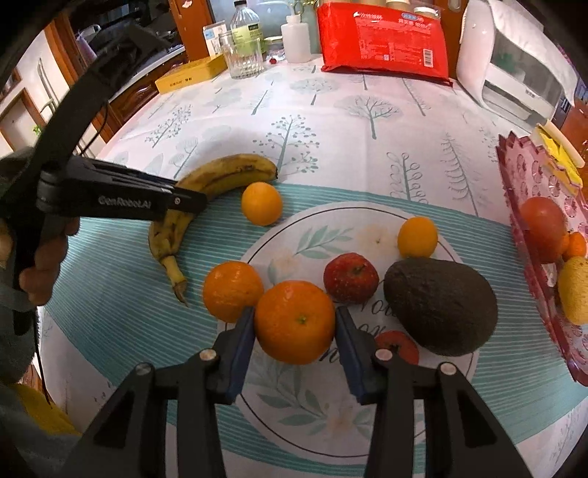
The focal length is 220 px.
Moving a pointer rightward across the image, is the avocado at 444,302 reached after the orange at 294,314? yes
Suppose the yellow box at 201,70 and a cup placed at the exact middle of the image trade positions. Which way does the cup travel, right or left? left
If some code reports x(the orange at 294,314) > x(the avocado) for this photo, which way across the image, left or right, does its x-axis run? left
